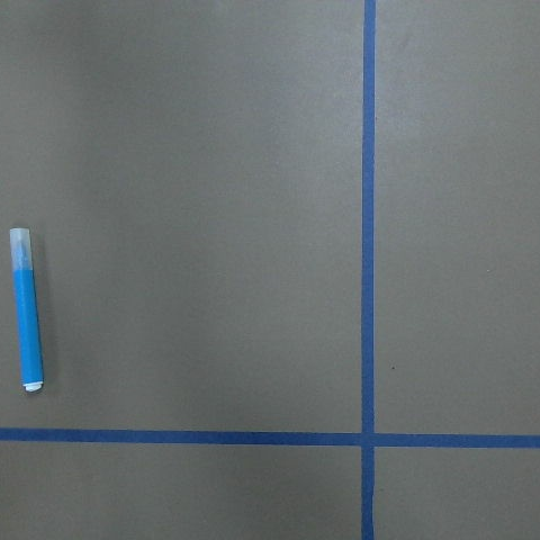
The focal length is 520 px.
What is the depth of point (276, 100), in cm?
45.4
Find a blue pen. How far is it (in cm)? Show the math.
Position in the image: (24, 280)
Edges: (20, 229), (33, 390)
Apparent span = sqrt((33 - 20)^2 + (390 - 229)^2) = 162 px
Physical span: about 13.2 cm
Depth = focal length * physical span / apparent span = 520 * 13.2 / 162 = 42.4 cm
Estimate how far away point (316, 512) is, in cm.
41.0
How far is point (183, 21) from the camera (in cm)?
46.3
